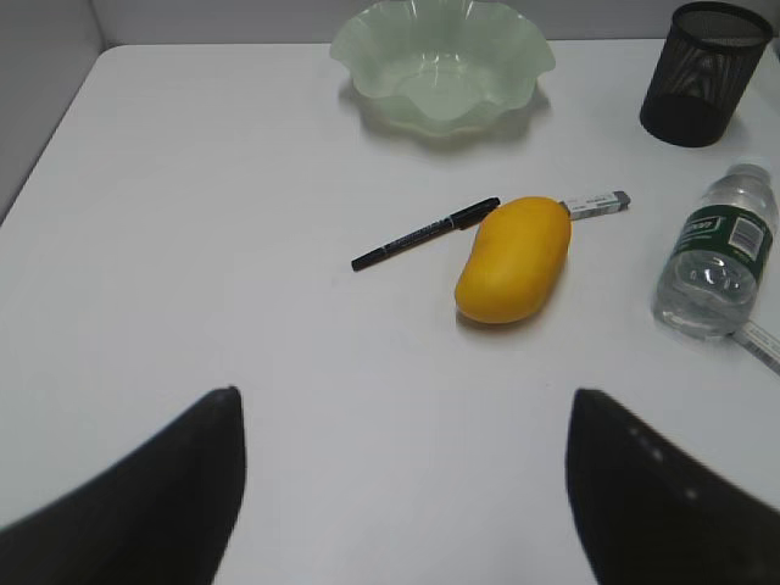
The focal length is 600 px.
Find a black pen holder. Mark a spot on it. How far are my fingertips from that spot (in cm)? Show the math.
Where the fingertips would meet: at (402, 427), depth: about 12.0 cm
Black pen holder: at (703, 74), depth: about 51.6 cm
Ahead = object depth - fingertip depth = 51.6 - 12.0 = 39.6 cm
Right of the fingertips: about 26.4 cm
Down from the fingertips: about -19.8 cm
Total distance = sqrt(ahead^2 + right^2 + down^2) = sqrt(39.6^2 + 26.4^2 + (-19.8)^2) = 51.5 cm
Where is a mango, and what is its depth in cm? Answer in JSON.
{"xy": [514, 258], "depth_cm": 40.1}
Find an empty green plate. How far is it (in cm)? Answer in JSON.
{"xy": [441, 63], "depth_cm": 65.7}
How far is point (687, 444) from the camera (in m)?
0.37
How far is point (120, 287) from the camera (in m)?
0.46
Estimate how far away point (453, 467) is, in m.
0.36
